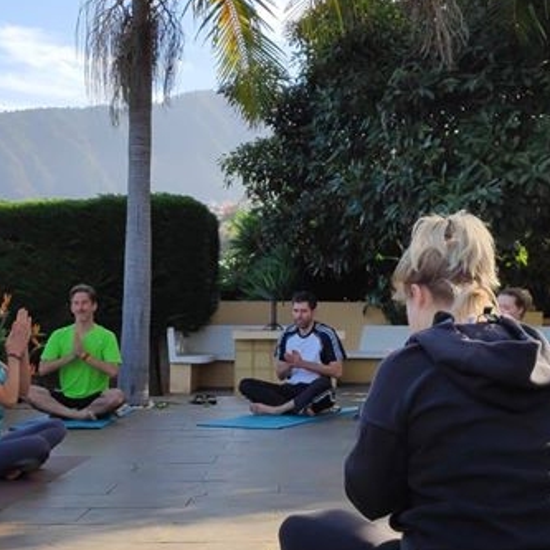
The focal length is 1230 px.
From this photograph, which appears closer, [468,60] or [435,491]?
[435,491]

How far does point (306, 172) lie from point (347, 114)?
50.6 inches

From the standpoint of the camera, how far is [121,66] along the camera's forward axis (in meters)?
12.6

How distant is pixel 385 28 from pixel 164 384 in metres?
5.81

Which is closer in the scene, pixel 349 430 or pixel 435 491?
pixel 435 491

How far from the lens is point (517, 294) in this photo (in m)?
9.39

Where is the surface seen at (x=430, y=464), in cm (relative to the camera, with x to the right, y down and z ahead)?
(42, 51, 327)

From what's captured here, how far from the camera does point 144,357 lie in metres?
13.1

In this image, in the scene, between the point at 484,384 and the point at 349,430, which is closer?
the point at 484,384

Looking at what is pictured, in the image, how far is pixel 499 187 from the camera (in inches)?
606

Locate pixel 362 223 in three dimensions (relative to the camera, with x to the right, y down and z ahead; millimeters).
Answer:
(1213, -706, 17047)

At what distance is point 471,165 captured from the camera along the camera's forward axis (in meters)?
15.8

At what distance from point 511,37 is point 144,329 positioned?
644 centimetres

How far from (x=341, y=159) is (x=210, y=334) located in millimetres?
3137

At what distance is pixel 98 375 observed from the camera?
11527 mm

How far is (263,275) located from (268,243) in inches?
22.7

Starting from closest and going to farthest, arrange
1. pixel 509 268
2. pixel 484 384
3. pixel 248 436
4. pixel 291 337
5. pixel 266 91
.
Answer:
pixel 484 384 < pixel 248 436 < pixel 291 337 < pixel 266 91 < pixel 509 268

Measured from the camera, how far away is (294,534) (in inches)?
150

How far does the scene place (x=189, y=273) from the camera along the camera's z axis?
17.3m

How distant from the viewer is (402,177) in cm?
1627

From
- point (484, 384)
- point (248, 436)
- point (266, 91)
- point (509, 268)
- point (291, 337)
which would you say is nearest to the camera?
point (484, 384)

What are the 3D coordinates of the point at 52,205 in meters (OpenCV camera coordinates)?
(-2.94, -0.91, 16.61)

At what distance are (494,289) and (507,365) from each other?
1.46 ft
